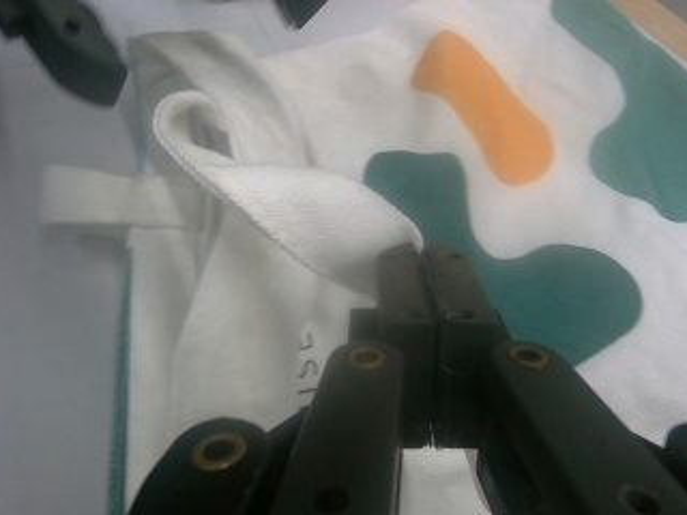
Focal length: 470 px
Which of these is closer to the viewer: the spot at (574, 239) or the spot at (125, 31)? Use a full sentence.
When the spot at (574, 239) and the spot at (125, 31) are compared by distance to the camera, the closer is the spot at (574, 239).
Would you say the spot at (662, 413) or the spot at (477, 129) is farther from the camera? Use a full sentence.
Out of the spot at (662, 413) and the spot at (477, 129), the one further from the camera is the spot at (477, 129).
Estimate how far the spot at (436, 286) lies from the spot at (662, 413) in the physical scene. Use a full sentence.
The real-world distance between the spot at (662, 413) and the spot at (436, 286) is approximately 11.6 centimetres.
Tell me the distance from the camera to the spot at (600, 50). Use a full sentence.
The spot at (600, 50) has a depth from the camera of 24.3 centimetres.
Give the depth of the spot at (436, 286) relative to the camera. Use a full sentence.
The spot at (436, 286) has a depth from the camera of 8.9 centimetres.
How far is the spot at (441, 275) from me, looking through this camera? Use a full sentence.
The spot at (441, 275) appears at a camera distance of 9.3 centimetres.
